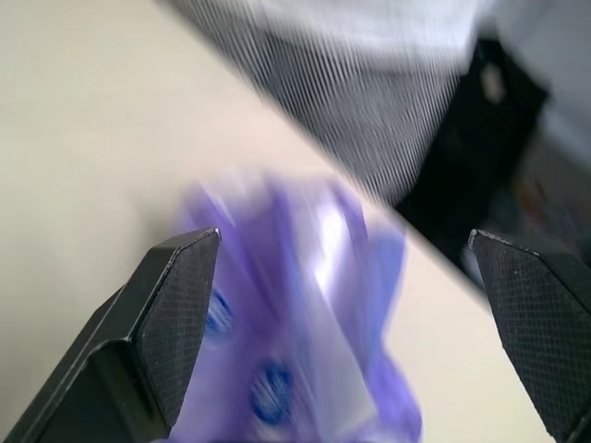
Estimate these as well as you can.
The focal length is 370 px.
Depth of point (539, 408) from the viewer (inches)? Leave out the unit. 2.9
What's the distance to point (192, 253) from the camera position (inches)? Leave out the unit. 3.2
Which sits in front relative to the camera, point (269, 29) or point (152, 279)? point (152, 279)
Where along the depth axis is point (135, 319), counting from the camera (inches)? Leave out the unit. 2.4
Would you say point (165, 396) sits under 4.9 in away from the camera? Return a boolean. True
